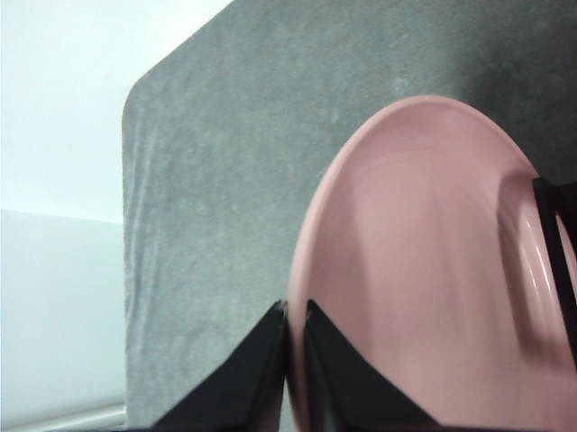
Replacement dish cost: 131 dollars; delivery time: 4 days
closer to camera: the spot at pixel <545, 116> or the spot at pixel <126, 378>?
=> The spot at pixel <545, 116>
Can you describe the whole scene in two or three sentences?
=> A pink plate is seen at a steep angle, with its rim between the dark fingers of a gripper at the bottom of the view. Behind it is a mottled grey surface with a rounded corner, and a plain white area fills the left side. Another black object overlaps the plate at the right edge.
How far does the camera sit from the pink plate at <424, 270>?
=> About 19.6 centimetres
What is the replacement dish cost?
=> 131 dollars
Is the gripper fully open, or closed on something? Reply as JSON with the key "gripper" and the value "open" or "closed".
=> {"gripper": "closed"}
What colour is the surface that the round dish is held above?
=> Grey
